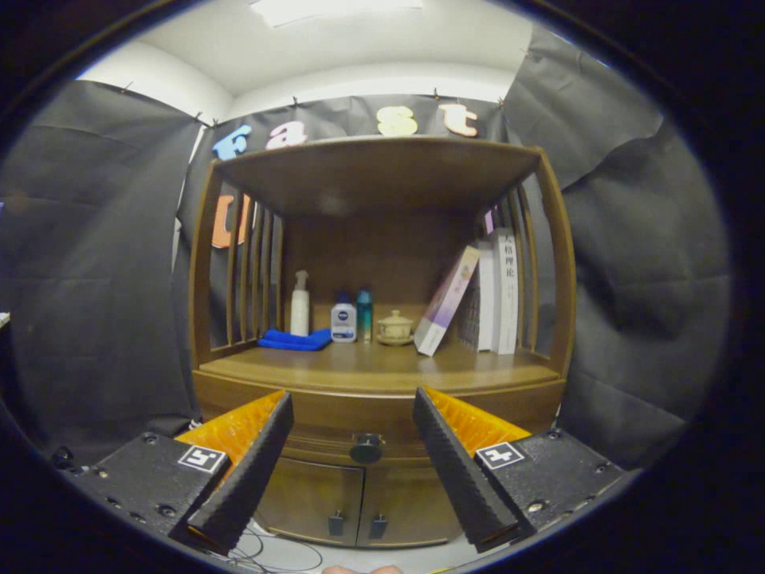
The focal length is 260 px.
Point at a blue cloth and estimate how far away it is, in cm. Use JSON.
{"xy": [277, 340], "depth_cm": 51.5}
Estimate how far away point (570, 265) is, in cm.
24.6
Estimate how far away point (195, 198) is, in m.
1.023
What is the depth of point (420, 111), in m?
1.004
